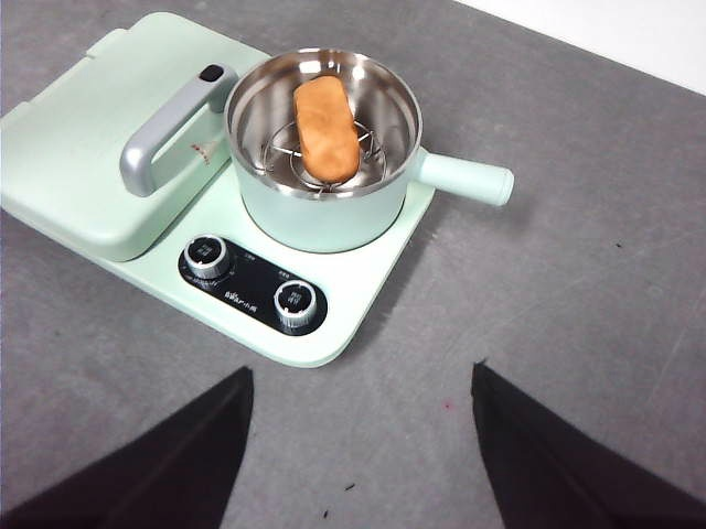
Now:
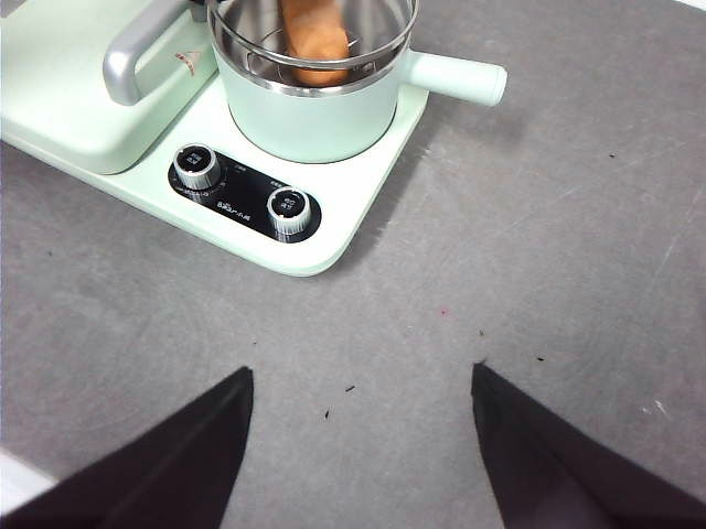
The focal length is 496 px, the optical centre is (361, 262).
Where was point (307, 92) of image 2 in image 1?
[317, 196]
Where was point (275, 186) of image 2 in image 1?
[283, 277]
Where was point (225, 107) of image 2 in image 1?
[237, 194]
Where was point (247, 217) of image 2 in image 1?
[254, 308]
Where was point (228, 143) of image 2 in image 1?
[238, 230]
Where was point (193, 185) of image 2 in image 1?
[202, 275]
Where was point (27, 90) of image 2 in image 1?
[45, 178]
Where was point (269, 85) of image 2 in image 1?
[279, 189]
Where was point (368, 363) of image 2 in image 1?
[370, 459]
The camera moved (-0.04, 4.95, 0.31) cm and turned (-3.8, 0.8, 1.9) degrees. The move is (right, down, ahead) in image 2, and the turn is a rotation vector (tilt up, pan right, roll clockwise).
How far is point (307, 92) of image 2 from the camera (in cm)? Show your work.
Same point in image 1: (317, 196)
Lens distortion: small
Without the rotation = (317, 196) rotated by (3.8, -0.8, -1.9) degrees = (307, 164)
Shift in y = 164 - 92 = 72 px
Pixels from centre = 164 - 262 = -98 px
Depth = (focal length * move down - pixels from centre * move ahead) / shift = (496 * 4.95 - (-98) * 0.31) / 72 = (2455.2 - (-30.38)) / 72 = 2485.58 / 72 = 34.5 cm
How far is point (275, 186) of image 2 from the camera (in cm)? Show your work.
Same point in image 1: (283, 277)
Lens distortion: small
Without the rotation = (283, 277) rotated by (3.8, -0.8, -1.9) degrees = (276, 247)
Shift in y = 247 - 186 = 61 px
Pixels from centre = 247 - 262 = -15 px
Depth = (focal length * move down - pixels from centre * move ahead) / shift = (496 * 4.95 - (-15) * 0.31) / 61 = (2455.2 - (-4.65)) / 61 = 2459.85 / 61 = 40.3 cm
